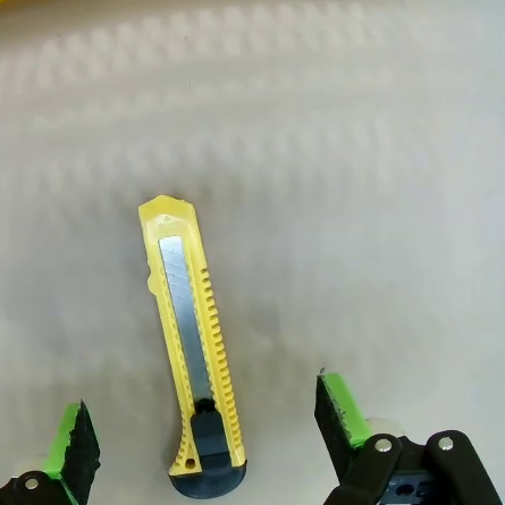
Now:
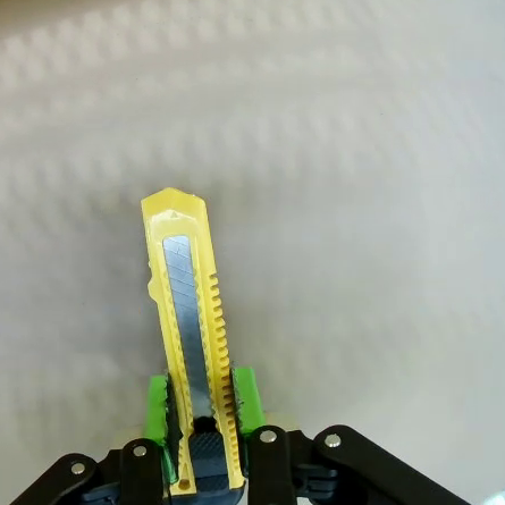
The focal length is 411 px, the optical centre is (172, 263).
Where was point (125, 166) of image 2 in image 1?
[149, 168]
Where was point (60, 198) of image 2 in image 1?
[87, 194]
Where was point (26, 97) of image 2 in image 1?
[59, 98]
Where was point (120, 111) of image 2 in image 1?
[147, 117]
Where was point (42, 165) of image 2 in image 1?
[71, 162]
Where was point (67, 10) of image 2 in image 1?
[101, 19]
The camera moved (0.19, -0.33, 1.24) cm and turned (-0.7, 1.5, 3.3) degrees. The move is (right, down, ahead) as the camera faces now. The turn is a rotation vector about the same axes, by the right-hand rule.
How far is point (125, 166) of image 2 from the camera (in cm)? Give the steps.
Match in image 1: (149, 168)
Lens distortion: small
Corrected for the turn = (149, 168) rotated by (0.7, -1.5, -3.3) degrees = (133, 164)
Parallax in x = 133 - 125 = 8 px, too small to triangulate
Estimated depth ≈ 15.9 cm
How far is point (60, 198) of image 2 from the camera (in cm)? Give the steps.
Match in image 1: (87, 194)
Lens distortion: small
Corrected for the turn = (87, 194) rotated by (0.7, -1.5, -3.3) degrees = (72, 194)
Parallax in x = 72 - 60 = 12 px
Pixels from centre = 72 - 172 = -100 px
Depth = (focal length * move right - pixels from centre * move ahead) / parallax = (411 * 0.19 - (-100) * 1.24) / 12 = (78.09 - (-124)) / 12 = 202.09 / 12 = 16.8 cm
